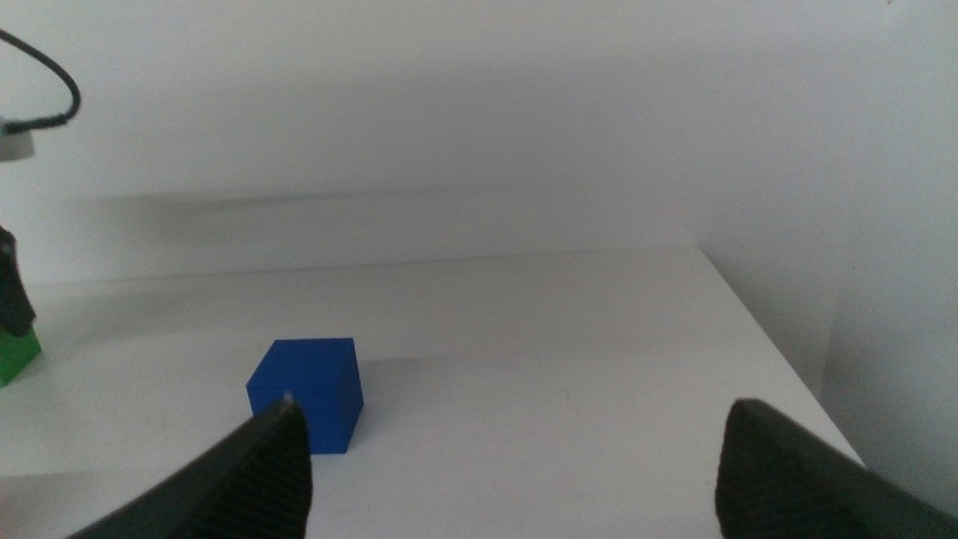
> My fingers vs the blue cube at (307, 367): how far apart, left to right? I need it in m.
I'd say 0.109 m to the left.
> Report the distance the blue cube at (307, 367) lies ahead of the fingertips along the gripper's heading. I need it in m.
About 0.255 m along the axis.
